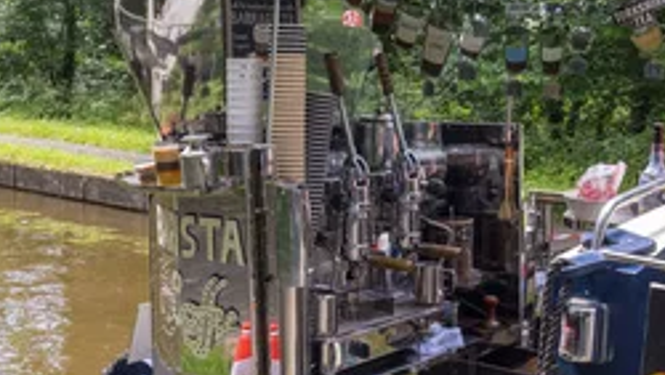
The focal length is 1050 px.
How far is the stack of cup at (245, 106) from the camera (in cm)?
296.9
